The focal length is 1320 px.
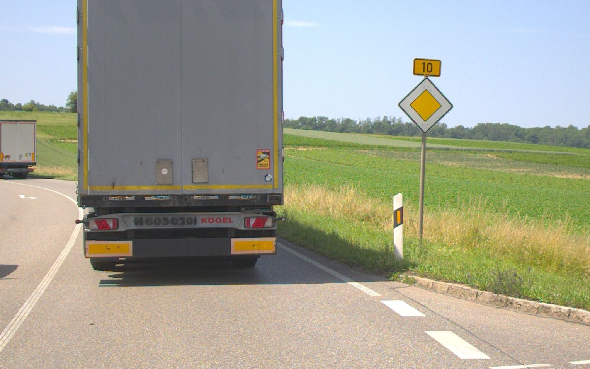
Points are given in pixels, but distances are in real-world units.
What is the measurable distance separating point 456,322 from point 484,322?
273 millimetres

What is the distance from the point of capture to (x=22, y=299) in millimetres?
15220

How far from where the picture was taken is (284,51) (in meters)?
15.6

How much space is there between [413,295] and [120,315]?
369cm

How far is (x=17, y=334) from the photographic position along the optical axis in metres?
12.0

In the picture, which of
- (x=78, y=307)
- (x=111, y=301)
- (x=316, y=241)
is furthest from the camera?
(x=316, y=241)

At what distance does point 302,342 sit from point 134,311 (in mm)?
3001

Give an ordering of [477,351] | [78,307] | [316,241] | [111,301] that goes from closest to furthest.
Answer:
[477,351]
[78,307]
[111,301]
[316,241]

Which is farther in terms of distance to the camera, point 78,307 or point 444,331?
point 78,307

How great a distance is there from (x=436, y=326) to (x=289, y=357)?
252 cm

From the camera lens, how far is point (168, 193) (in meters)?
15.9

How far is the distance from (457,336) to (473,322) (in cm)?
113

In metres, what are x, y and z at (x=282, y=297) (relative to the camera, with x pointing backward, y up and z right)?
(-15.51, -1.31, -0.15)

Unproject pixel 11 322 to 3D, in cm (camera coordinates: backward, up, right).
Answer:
(-1296, -134, -277)

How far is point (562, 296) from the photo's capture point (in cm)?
1386

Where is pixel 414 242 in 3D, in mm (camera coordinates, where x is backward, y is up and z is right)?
(-21802, -955, 1960)

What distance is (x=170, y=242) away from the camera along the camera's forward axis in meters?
17.0

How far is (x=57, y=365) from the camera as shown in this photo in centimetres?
1026

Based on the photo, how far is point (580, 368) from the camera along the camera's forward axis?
33.4 ft

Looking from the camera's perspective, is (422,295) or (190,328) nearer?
(190,328)

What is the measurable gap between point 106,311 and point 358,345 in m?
3.63

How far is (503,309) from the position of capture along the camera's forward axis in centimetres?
1402

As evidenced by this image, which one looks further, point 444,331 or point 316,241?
point 316,241
